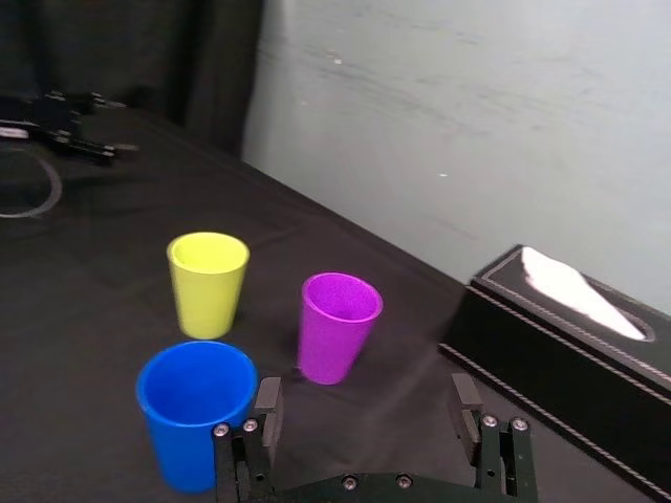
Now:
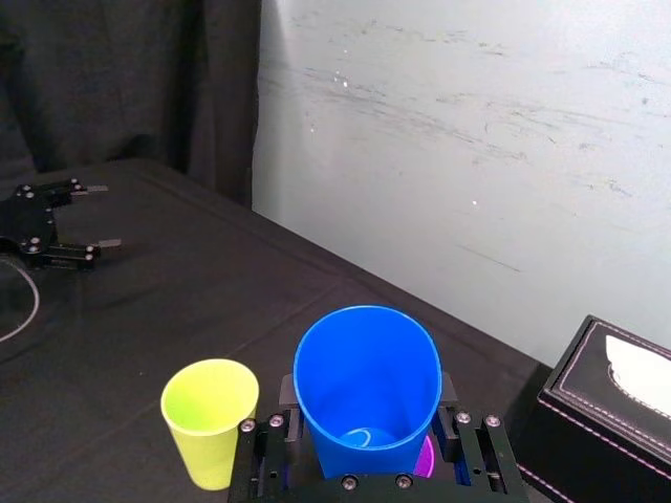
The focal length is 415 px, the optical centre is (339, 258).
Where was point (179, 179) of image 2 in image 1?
[177, 130]
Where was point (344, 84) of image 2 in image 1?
[337, 61]
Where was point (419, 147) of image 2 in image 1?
[399, 122]
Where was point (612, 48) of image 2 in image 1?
[563, 45]
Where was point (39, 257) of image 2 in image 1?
[65, 147]
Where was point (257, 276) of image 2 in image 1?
[245, 208]
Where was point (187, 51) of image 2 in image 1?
[195, 14]
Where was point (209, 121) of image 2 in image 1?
[208, 83]
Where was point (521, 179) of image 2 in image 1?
[483, 155]
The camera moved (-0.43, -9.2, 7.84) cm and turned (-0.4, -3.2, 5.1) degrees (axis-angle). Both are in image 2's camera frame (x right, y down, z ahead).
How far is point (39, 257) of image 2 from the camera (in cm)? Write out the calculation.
Match in image 1: (65, 147)
Lens distortion: small
With the camera's turn undone = (65, 147) rotated by (0.4, 3.2, -5.1) degrees = (88, 171)
Disparity in y = 171 - 257 = -86 px
Pixels from centre = 171 - 258 = -87 px
Depth = (focal length * move down - pixels from centre * move ahead) / disparity = (415 * (-9.2) - (-87) * 7.84) / (-86) = (-3818 - (-682.08)) / (-86) = -3135.92 / (-86) = 36.5 cm
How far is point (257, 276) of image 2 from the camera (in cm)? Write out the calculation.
Match in image 1: (245, 208)
Lens distortion: small
With the camera's turn undone = (245, 208) rotated by (0.4, 3.2, -5.1) degrees = (265, 213)
Disparity in y = 213 - 276 = -63 px
Pixels from centre = 213 - 258 = -45 px
Depth = (focal length * move down - pixels from centre * move ahead) / disparity = (415 * (-9.2) - (-45) * 7.84) / (-63) = (-3818 - (-352.8)) / (-63) = -3465.2 / (-63) = 55.0 cm
